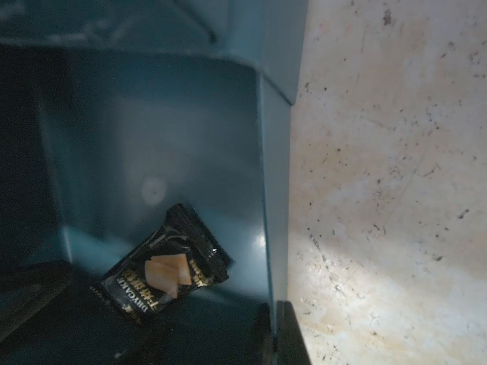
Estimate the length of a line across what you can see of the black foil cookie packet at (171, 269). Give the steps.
Physical size ≈ 7.2 cm
Endpoints: (127, 316), (210, 231)
Apparent size = √((210 − 127)² + (316 − 231)²) = 119 px
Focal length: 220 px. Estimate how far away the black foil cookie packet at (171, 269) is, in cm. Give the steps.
Distance = focal length × physical size ÷ apparent size = 220 × 7.2 ÷ 119 = 13.3 cm
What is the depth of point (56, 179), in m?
0.157
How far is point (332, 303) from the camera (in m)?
0.133
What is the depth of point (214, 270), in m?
0.134
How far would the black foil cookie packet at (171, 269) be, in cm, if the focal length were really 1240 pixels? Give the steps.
Distance = focal length × physical size ÷ apparent size = 1240 × 7.2 ÷ 119 = 75.0 cm
